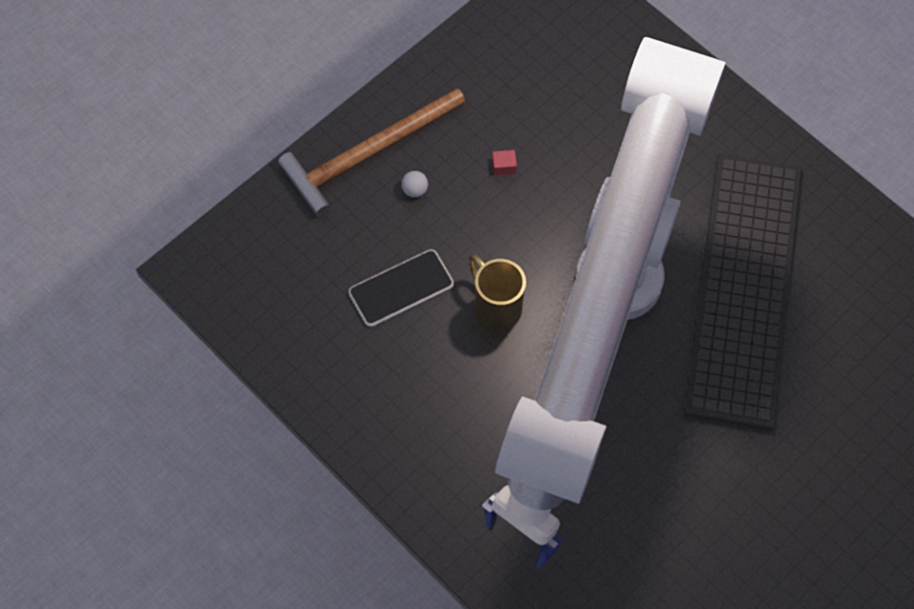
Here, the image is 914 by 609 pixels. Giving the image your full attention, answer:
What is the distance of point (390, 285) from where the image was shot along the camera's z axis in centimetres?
230.3

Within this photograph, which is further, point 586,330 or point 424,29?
point 424,29

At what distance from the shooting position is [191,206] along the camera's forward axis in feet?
10.020

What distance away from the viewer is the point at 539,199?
7.790 feet

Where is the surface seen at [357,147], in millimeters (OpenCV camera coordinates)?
(-153, -243, 2383)

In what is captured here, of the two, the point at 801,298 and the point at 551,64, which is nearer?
the point at 801,298

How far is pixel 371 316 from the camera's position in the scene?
228.2 centimetres

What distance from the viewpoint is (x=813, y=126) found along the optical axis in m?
3.139

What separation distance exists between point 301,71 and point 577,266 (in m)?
1.105

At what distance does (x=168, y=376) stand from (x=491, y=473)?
0.932 metres

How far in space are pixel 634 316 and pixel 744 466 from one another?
272 millimetres

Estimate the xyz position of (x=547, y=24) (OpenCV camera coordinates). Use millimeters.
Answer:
(147, -455, 2508)

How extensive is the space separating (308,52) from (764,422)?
1.422 meters

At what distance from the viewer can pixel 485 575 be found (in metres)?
2.131

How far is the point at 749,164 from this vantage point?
238.3 centimetres

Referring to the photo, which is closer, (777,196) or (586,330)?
(586,330)

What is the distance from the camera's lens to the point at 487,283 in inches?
89.87

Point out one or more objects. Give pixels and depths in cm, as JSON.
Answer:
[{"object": "ball", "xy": [414, 184], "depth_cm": 234.2}, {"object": "phone", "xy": [401, 287], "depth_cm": 230.2}]
